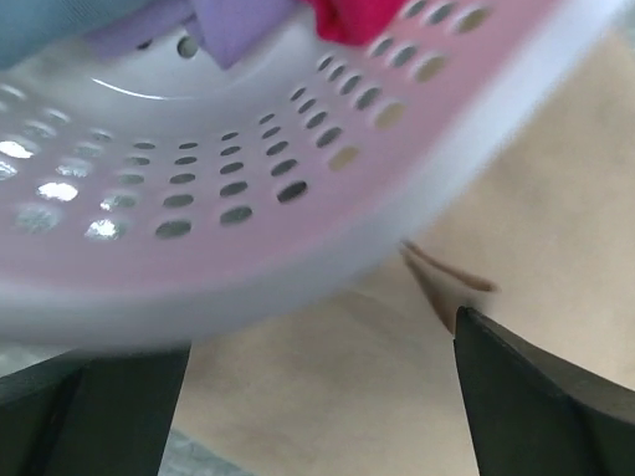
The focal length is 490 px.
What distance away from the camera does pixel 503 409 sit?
4.01 inches

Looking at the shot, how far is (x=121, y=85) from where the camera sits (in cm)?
13.8

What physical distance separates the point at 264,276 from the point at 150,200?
3.9 centimetres

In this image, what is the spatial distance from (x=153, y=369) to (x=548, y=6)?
11.2 cm

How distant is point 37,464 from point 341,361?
126 millimetres

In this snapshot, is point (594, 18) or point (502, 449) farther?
point (502, 449)

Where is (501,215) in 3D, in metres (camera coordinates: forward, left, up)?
(0.182, -0.070, 0.008)

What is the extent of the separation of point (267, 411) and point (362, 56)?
13.9cm

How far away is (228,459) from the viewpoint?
0.196m

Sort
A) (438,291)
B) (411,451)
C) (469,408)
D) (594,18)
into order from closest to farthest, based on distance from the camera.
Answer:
(594,18)
(469,408)
(438,291)
(411,451)

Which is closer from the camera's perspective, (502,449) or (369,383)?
(502,449)

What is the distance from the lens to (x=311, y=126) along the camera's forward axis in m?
0.113

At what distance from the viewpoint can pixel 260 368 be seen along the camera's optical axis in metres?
0.184

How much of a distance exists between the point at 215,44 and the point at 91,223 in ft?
0.205

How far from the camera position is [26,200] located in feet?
0.300

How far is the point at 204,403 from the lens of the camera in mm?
185

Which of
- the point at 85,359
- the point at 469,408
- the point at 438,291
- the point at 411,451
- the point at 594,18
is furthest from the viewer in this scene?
the point at 411,451

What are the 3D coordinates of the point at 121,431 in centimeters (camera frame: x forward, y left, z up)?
(10.4, 4.2, -4.2)

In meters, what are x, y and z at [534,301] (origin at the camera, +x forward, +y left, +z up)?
(0.199, -0.091, -0.027)

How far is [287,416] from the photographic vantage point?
0.194m

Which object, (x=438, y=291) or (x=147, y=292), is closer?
(x=147, y=292)

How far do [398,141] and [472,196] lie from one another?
104 mm

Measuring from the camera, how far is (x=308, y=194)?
0.089m
